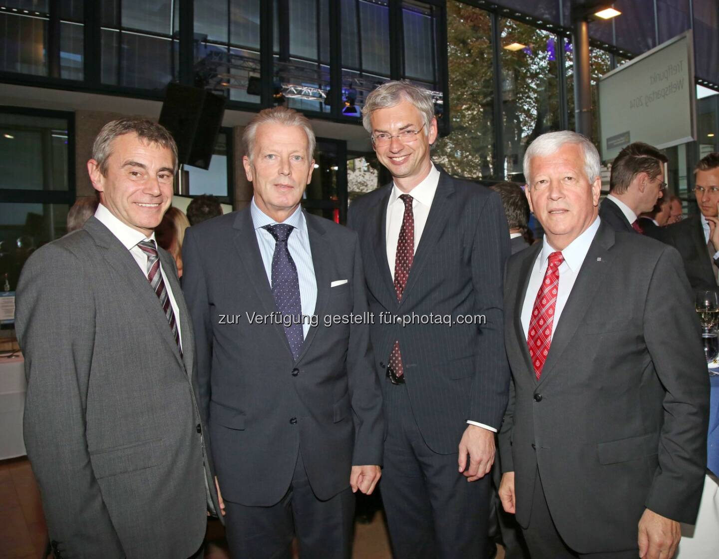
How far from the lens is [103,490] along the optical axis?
1.41m

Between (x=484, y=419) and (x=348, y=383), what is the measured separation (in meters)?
0.48

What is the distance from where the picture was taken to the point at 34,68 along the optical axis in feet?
21.3

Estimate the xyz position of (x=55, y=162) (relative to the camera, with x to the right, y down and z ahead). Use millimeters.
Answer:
(-4047, -1550, 7152)

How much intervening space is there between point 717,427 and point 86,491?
2.33 metres

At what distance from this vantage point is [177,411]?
60.2 inches

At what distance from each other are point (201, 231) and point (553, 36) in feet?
35.7

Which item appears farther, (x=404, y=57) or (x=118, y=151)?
(x=404, y=57)

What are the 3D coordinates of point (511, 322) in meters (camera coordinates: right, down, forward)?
(0.51, 0.14, 1.81)

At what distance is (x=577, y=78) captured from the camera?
8523mm

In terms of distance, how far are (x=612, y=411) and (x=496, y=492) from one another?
1656 mm

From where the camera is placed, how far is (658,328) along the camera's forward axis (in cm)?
147

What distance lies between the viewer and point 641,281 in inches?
59.2

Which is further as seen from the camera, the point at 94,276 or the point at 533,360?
the point at 533,360

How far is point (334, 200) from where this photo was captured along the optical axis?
9.35 m

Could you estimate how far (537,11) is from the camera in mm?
10195

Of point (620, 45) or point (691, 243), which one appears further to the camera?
point (620, 45)

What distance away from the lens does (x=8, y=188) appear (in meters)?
6.88

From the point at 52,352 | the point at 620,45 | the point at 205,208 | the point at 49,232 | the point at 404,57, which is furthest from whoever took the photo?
the point at 620,45

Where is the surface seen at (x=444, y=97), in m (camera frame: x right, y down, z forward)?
(1.52, -3.28, 9.69)

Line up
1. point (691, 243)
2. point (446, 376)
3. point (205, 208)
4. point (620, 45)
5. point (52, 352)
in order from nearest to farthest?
1. point (52, 352)
2. point (446, 376)
3. point (691, 243)
4. point (205, 208)
5. point (620, 45)

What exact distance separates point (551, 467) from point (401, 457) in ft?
1.90

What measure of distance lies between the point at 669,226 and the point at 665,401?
2.92 meters
